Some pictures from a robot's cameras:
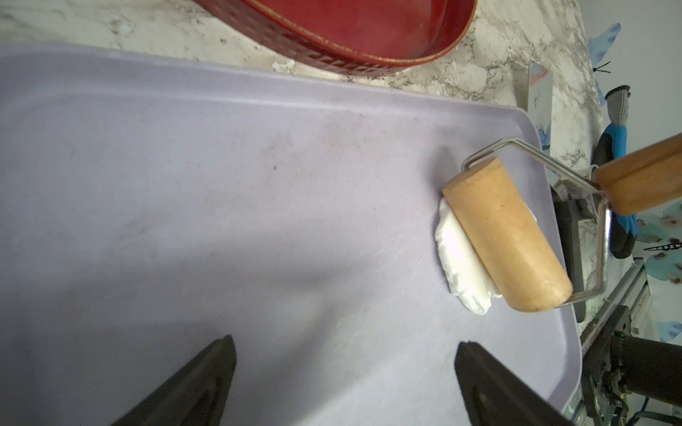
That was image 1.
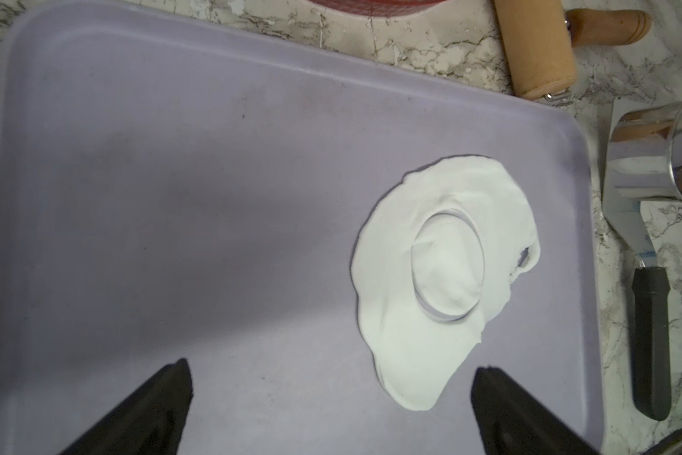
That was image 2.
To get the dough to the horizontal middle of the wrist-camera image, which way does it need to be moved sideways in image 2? Left
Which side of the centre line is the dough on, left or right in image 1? Right
